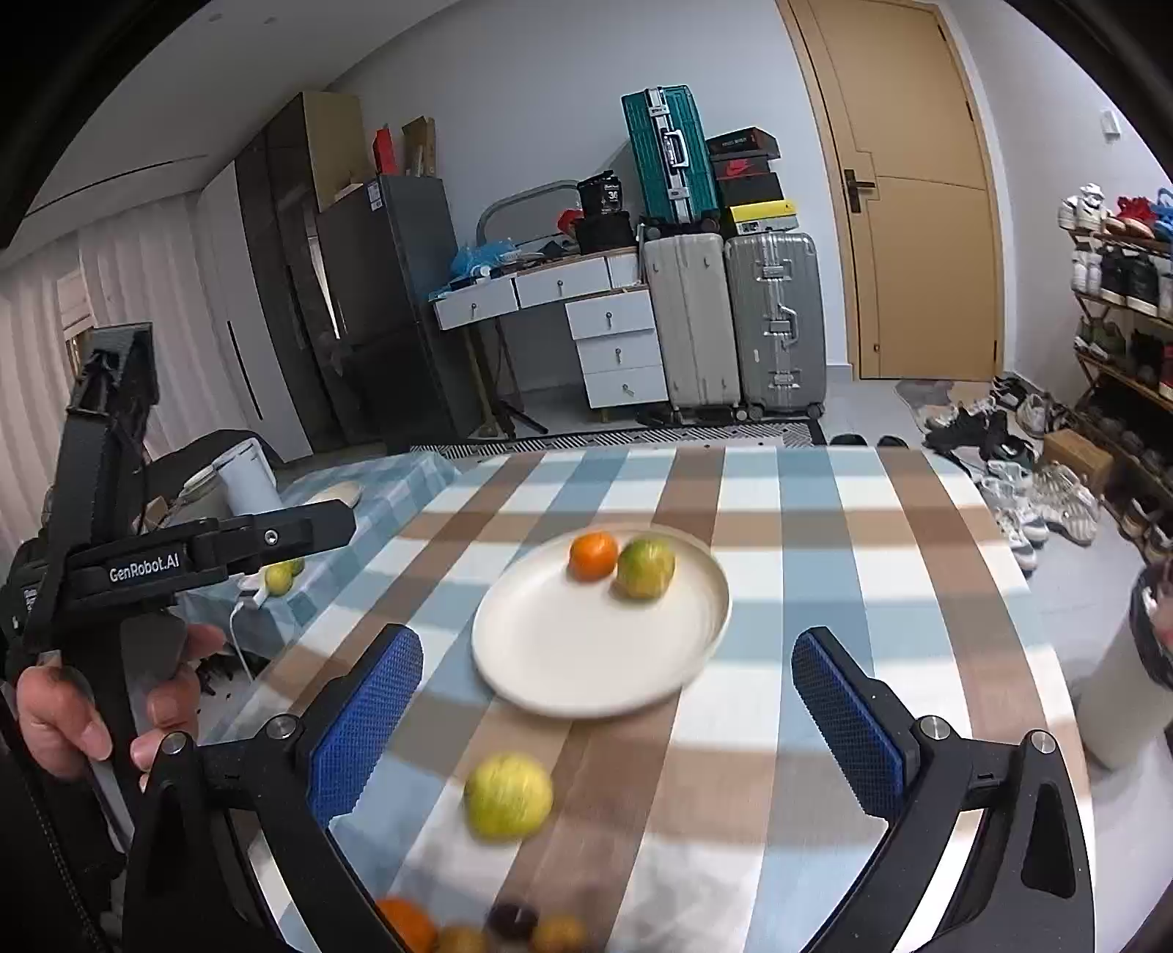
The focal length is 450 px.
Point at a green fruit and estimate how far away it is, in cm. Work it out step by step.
Location: (645, 574)
Endpoints: (644, 599), (648, 536)
Size in the image = √((648 − 644)² + (599 − 536)²) = 63 px
Physical size ≈ 4.9 cm
Distance from the camera = focal length × physical size ÷ size in the image = 450 × 4.9 ÷ 63 = 35.0 cm
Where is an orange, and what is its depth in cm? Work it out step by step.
Location: (596, 550)
Endpoints: (593, 532), (593, 580)
Size in the image = 580 − 532 = 48 px
Physical size ≈ 4.1 cm
Distance from the camera = focal length × physical size ÷ size in the image = 450 × 4.1 ÷ 48 = 38.4 cm
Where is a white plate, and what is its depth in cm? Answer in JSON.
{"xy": [559, 646], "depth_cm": 33.0}
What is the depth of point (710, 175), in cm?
137.2
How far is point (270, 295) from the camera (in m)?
2.067
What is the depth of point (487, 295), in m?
1.765
